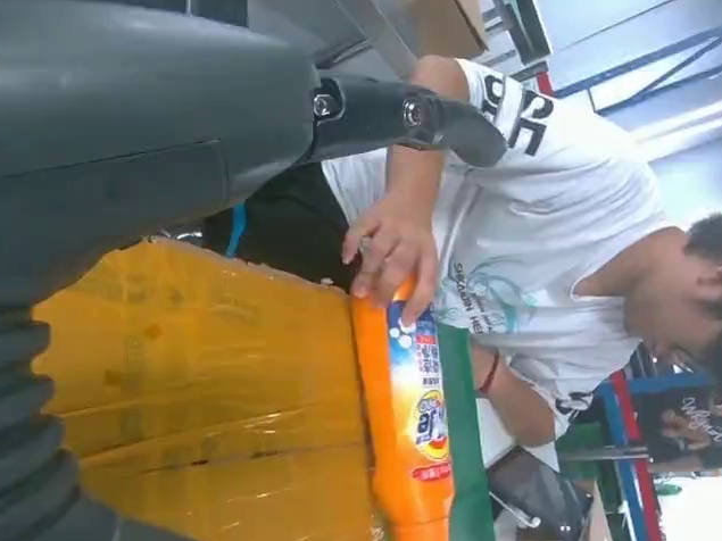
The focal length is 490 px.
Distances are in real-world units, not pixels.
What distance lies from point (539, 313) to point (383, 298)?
0.37m

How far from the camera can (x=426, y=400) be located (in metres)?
0.45

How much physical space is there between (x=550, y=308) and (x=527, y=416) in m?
0.24

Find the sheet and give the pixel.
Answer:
(198, 386)

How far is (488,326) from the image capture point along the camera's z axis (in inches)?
30.31

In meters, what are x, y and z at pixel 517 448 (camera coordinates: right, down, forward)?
(0.294, 0.334, 0.891)

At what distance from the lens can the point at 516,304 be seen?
0.74 metres

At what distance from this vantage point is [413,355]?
0.46 m

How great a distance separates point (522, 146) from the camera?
0.60m

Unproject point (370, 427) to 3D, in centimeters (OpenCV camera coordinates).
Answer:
(1.0, 16.0, 49.3)

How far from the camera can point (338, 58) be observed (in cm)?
103.9

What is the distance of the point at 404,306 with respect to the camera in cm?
46.8

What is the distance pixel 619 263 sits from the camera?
2.144 ft
